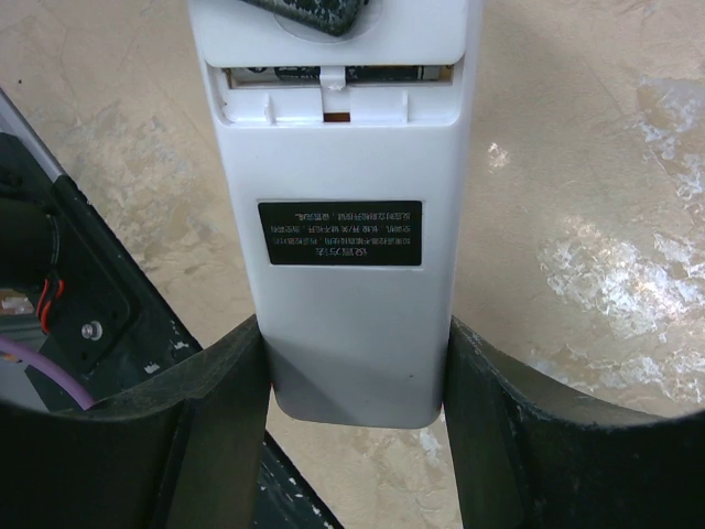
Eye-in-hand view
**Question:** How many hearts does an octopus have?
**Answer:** Three

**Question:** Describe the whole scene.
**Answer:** Two dark gripper fingers hold a white remote with its back to the camera, showing a black label with upside-down Chinese text and a battery slot. Below is a shiny beige surface with a mottled pattern. At the left are black machine parts with a screw, red wires and a purple cable.

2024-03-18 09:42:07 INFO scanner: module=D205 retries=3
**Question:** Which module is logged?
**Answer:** D205

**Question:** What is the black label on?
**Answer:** The back of the white remote

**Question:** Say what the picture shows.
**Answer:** A white remote control is held face down between two dark gripper fingers, with its battery compartment partly open.

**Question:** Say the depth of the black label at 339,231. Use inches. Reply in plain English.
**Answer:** 4.0 inches.

